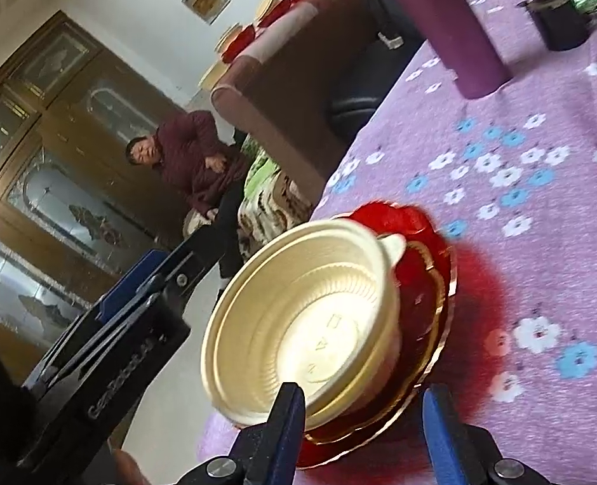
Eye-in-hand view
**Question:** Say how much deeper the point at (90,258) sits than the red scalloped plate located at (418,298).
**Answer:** Approx. 254 centimeters

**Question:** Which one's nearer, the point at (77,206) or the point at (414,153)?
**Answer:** The point at (414,153)

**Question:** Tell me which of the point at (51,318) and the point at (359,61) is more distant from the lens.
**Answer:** The point at (51,318)

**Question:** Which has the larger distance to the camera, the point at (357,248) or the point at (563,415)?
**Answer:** The point at (357,248)

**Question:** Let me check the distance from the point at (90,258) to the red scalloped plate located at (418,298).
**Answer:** Approx. 307 centimeters

